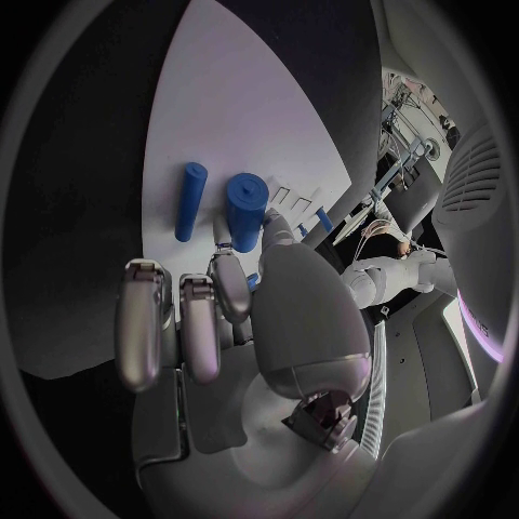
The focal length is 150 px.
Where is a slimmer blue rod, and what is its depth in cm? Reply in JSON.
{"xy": [189, 201], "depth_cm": 8.5}
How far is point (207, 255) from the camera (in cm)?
17.6
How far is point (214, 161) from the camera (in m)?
0.091
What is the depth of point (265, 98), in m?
0.074
